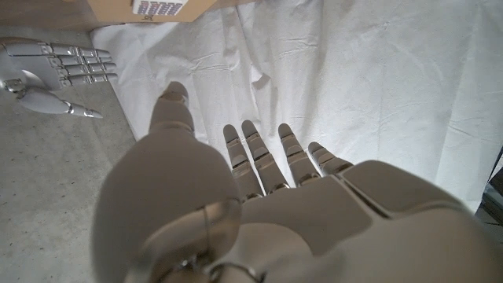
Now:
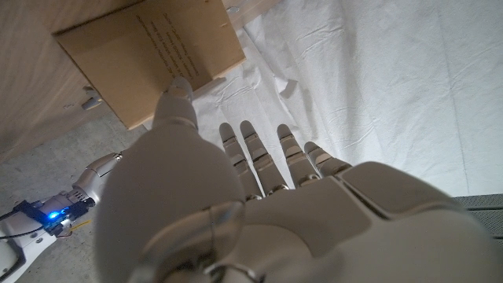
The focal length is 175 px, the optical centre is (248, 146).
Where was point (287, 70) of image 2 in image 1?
[264, 64]
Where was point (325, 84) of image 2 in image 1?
[292, 89]
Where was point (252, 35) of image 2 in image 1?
[242, 19]
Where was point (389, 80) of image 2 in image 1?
[340, 104]
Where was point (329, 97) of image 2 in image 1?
[293, 103]
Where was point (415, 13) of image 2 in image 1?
[369, 57]
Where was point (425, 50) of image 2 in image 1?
[369, 89]
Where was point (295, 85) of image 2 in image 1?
[267, 80]
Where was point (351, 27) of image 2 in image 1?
[324, 47]
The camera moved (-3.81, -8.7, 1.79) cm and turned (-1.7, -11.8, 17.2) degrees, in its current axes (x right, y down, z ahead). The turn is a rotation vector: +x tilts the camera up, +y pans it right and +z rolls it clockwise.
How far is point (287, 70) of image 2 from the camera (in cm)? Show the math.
Match in image 1: (264, 64)
Lens distortion: small, but non-square pixels can throw off triangulation
Depth by eye: about 64.1 cm
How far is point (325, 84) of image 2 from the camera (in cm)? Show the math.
Match in image 1: (292, 89)
Lens distortion: small
Corrected for the turn = (292, 89) rotated by (1.7, 11.8, -17.2) degrees = (311, 62)
Disparity in y = 62 - 84 = -22 px
Pixels from centre = 62 - 146 = -84 px
Depth = (focal length * move down - pixels from centre * move ahead) / disparity = (175 * (-8.7) - (-84) * 1.79) / (-22) = (-1522.5 - (-150.36)) / (-22) = -1372.14 / (-22) = 62.4 cm
